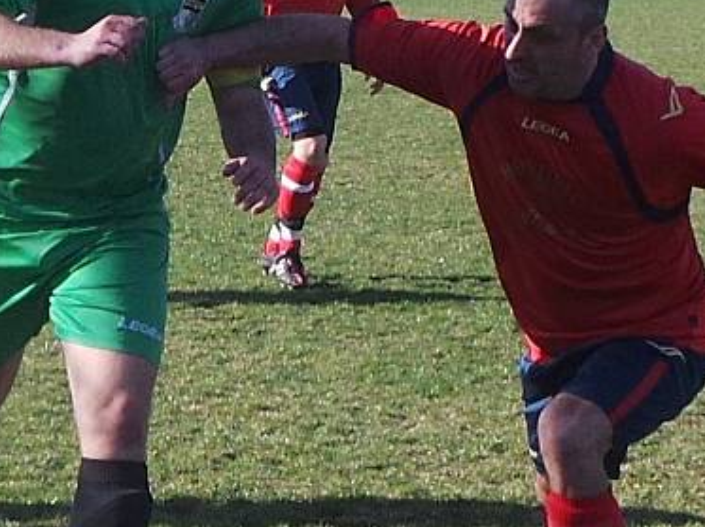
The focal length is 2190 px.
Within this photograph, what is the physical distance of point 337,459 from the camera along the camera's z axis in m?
6.41

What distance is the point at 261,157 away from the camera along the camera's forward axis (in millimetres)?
4756

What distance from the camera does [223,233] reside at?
1076cm

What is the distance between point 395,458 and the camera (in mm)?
6426

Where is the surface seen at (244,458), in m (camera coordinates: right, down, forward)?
(-0.31, 0.57, 6.44)

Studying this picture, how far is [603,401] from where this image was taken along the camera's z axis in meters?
4.39

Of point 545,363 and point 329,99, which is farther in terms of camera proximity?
point 329,99

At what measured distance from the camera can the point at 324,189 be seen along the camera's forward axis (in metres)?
12.2

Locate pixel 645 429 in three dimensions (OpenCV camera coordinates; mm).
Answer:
(601, 342, 4481)

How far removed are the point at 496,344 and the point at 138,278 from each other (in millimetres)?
3725

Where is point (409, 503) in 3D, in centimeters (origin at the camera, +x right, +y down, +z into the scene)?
(15, 65, 594)

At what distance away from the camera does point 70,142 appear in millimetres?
4484

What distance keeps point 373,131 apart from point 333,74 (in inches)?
229

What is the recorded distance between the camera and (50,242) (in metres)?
4.54

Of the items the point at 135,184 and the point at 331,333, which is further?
the point at 331,333

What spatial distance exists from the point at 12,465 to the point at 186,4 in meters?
2.22

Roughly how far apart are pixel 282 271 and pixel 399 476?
3.14m

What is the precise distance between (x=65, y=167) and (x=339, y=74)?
475cm

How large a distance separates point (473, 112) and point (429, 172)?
8.57 metres

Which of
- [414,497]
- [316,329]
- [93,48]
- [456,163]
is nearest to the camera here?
[93,48]

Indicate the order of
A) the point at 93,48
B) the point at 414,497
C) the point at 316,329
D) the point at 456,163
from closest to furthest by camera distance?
the point at 93,48, the point at 414,497, the point at 316,329, the point at 456,163

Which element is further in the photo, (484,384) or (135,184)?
(484,384)

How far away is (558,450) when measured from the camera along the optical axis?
432cm
